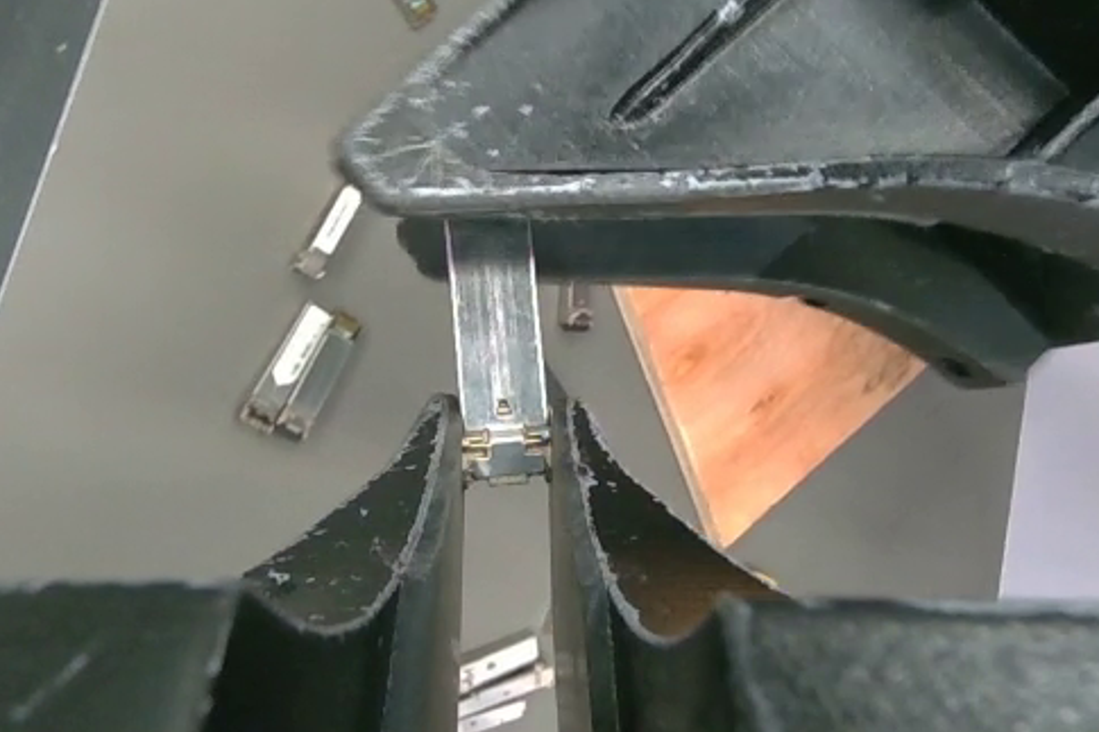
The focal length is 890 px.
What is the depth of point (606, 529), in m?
0.09
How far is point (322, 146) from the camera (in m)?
0.39
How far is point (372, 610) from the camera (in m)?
0.06
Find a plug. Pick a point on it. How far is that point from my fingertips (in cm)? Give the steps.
Where the fingertips would meet: at (512, 418), depth ~ 14.9 cm
Plug: at (492, 316), depth ~ 13.8 cm
Forward = object depth - fingertip depth = 13.8 - 14.9 = -1.1 cm
Right of the fingertips ~ -0.3 cm
Down from the fingertips ~ -1.7 cm
Distance = sqrt(forward**2 + right**2 + down**2) = sqrt((-1.1)**2 + (-0.3)**2 + (-1.7)**2) = 2.0 cm
